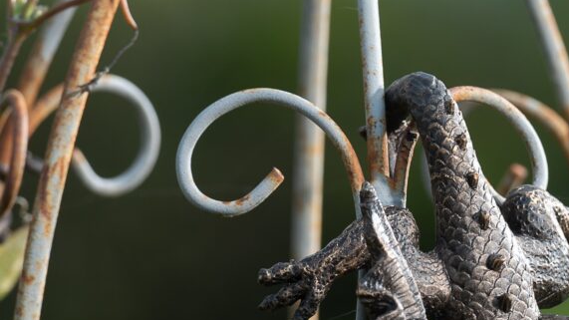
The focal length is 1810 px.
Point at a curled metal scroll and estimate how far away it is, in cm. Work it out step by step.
Pixel: (274, 173)
Edge pixels: (176, 167), (342, 130)
Span in the image = √((342 − 176)² + (167 − 130)²) = 170 px
Physical span ≈ 5.3 cm
Depth = focal length × physical span ÷ span in the image = 1810 × 5.3 ÷ 170 = 56.4 cm
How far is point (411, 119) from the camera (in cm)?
57.6
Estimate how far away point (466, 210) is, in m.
0.570
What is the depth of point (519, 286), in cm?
56.8
